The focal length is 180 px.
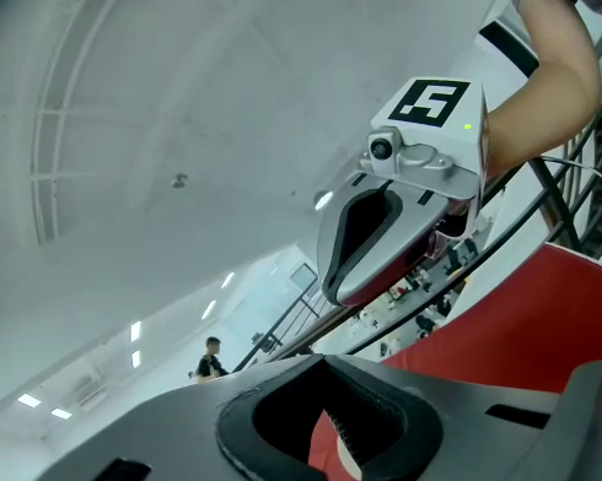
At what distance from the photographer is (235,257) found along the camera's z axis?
3.84 m

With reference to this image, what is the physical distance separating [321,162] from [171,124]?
4024 millimetres

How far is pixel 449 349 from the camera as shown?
43.7 cm

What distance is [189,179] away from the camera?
3013 millimetres

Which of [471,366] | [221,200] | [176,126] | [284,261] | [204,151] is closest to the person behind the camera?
[471,366]

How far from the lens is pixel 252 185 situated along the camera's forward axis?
4.20m

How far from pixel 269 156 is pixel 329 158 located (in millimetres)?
2260

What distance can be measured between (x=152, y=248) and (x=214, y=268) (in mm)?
1128

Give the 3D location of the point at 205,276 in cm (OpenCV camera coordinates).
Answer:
(-172.2, 61.7, 313.6)

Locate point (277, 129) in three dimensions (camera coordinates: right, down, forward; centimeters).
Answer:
(-52.7, -235.2, 370.4)

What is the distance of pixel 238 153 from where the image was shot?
3457mm

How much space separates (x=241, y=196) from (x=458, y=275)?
4219 mm

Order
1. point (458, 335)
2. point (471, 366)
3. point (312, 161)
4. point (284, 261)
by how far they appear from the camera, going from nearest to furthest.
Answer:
1. point (471, 366)
2. point (458, 335)
3. point (312, 161)
4. point (284, 261)

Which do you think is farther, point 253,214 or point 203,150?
point 253,214

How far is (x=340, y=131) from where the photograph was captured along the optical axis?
5.00 metres

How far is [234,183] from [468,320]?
4.15m

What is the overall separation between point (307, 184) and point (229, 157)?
271.5 centimetres

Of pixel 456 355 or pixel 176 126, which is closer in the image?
pixel 456 355

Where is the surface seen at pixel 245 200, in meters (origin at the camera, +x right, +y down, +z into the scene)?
(-1.312, -0.950, 4.329)

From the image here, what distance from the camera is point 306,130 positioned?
4.23 metres

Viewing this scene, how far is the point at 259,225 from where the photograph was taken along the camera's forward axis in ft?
15.62

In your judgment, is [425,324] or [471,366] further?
[425,324]

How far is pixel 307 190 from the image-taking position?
227.01 inches
